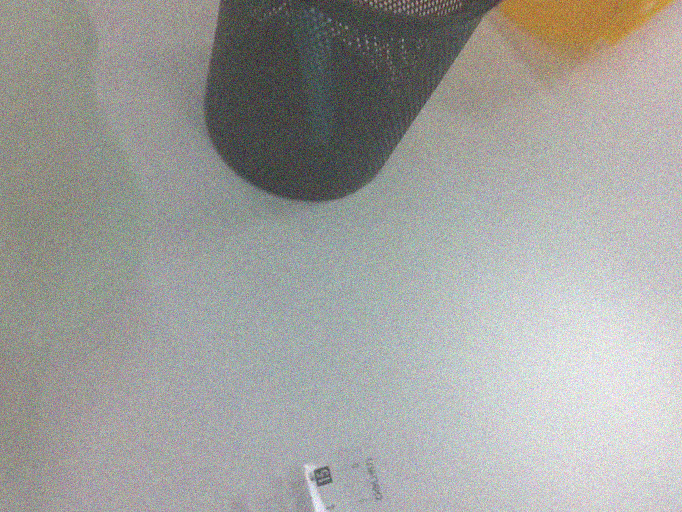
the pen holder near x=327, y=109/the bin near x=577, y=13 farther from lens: bin
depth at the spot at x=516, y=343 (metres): 0.266
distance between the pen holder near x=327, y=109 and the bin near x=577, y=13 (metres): 0.146
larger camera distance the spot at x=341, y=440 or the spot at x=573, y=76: spot at x=573, y=76
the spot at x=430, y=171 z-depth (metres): 0.286
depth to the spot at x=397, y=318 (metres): 0.256
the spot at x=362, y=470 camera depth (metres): 0.230
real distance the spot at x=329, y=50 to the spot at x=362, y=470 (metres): 0.137
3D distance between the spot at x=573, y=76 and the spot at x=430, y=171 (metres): 0.101
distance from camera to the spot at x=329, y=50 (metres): 0.189
